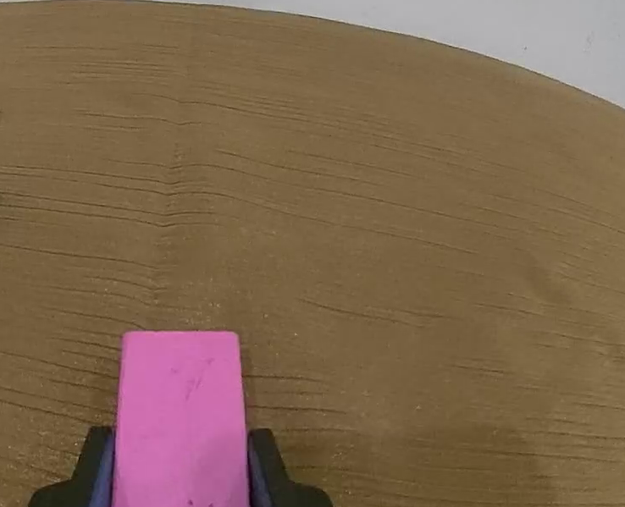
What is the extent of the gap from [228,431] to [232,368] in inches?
0.65

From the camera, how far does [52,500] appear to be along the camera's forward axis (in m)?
0.077

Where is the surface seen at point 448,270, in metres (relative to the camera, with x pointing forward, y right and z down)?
(0.202, 0.054, 0.006)

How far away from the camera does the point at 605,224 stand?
0.255 m

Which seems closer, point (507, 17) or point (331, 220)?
point (331, 220)

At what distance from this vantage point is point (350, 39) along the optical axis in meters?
0.349

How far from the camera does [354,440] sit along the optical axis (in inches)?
5.68

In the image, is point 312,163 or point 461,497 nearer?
point 461,497

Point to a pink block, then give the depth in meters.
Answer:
[177, 422], 0.109 meters

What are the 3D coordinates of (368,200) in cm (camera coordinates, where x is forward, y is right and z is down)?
(22.1, 2.4, -2.3)

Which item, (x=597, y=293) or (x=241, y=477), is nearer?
(x=241, y=477)

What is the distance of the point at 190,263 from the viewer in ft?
0.582

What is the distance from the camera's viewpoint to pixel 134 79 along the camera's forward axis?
25.9 cm

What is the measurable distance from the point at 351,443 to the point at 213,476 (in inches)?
2.07

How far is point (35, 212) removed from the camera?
0.179 metres

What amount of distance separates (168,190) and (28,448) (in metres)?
0.116

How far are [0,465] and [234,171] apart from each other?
0.148 metres

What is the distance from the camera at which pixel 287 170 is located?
22.5cm
